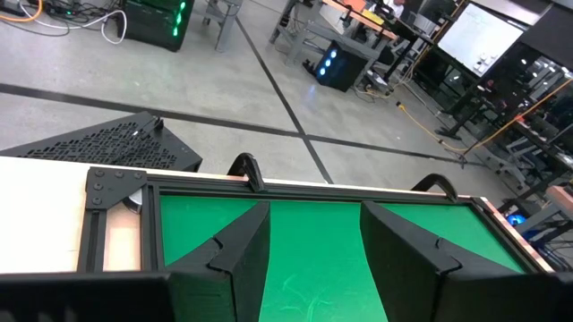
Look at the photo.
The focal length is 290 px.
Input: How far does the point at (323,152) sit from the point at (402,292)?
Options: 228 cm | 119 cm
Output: 228 cm
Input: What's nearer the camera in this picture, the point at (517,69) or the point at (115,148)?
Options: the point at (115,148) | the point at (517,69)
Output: the point at (115,148)
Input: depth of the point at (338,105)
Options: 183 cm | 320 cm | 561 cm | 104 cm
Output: 320 cm
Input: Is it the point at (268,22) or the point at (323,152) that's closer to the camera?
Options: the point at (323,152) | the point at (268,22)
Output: the point at (323,152)
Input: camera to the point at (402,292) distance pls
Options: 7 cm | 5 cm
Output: 7 cm
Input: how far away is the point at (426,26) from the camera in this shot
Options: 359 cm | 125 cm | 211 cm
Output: 359 cm
